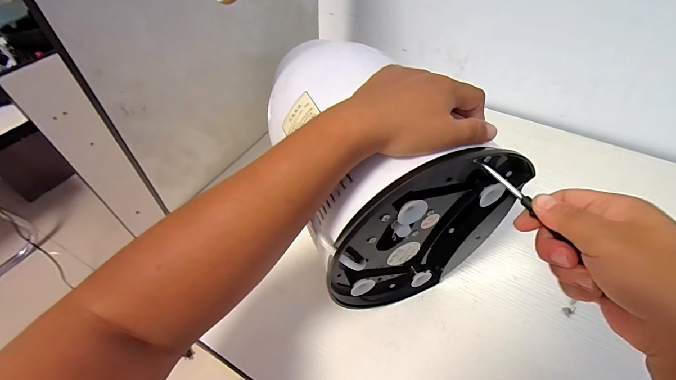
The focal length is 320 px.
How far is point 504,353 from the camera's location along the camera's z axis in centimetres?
33.9

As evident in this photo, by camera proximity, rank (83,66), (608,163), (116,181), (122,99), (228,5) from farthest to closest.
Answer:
(116,181) → (608,163) → (228,5) → (122,99) → (83,66)

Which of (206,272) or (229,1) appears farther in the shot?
(229,1)

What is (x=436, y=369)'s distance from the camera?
0.335 metres

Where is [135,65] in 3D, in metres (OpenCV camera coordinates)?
(-0.205, -0.126, 0.324)

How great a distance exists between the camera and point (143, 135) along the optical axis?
369mm

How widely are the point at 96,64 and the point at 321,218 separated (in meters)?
0.249

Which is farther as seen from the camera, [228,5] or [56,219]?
[56,219]

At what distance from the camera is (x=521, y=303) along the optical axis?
1.213 ft

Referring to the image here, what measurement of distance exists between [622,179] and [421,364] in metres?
0.468

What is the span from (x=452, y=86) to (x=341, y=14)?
1.739ft

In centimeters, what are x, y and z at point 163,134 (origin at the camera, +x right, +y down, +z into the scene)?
(-21.2, -6.8, 39.0)

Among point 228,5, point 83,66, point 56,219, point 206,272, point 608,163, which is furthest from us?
point 56,219

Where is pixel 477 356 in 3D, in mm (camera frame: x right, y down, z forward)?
(148, 177, 339)

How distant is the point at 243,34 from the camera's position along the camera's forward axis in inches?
17.14

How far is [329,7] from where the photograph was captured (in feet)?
2.214

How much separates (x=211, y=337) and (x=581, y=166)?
61.6 cm

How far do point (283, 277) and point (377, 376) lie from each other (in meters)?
0.158

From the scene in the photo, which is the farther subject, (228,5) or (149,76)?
(228,5)

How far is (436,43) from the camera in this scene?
635 mm

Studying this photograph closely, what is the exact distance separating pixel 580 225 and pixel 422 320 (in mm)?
221

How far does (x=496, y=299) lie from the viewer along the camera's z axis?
378mm

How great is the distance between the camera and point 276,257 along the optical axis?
0.821 feet
